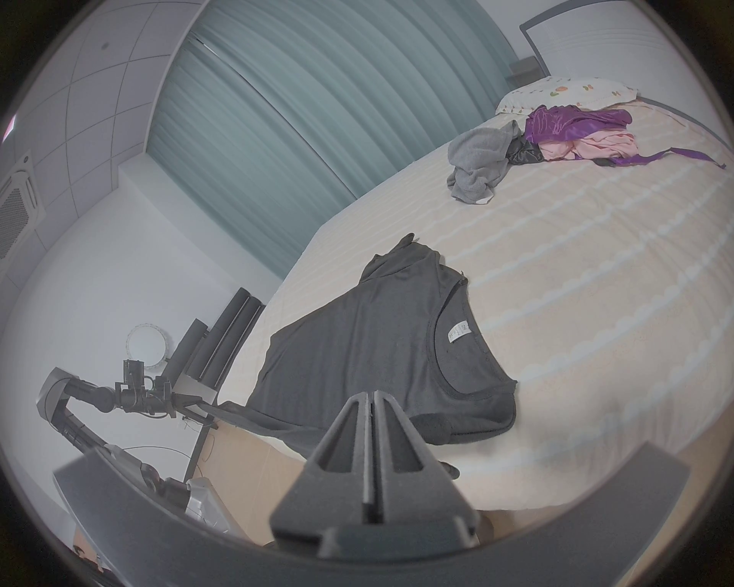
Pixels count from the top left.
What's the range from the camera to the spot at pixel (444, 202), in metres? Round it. 0.49 metres.
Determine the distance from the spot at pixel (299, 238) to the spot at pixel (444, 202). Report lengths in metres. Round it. It's about 1.94 metres.
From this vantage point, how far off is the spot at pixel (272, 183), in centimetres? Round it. 167 centimetres.
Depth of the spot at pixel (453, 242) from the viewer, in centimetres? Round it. 36 centimetres, roughly.
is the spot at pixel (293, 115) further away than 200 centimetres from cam no
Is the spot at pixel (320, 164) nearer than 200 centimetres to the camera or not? yes
